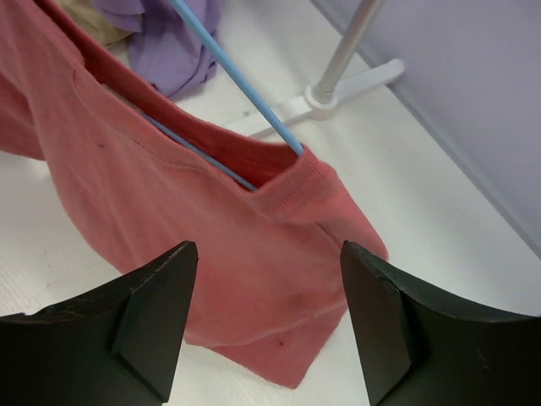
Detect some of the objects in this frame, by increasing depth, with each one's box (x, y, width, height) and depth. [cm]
- beige cloth: [56, 0, 75, 46]; 44.0 cm
- purple cloth: [92, 0, 128, 98]; 47.4 cm
- white metal rack stand: [225, 0, 180, 138]; 50.8 cm

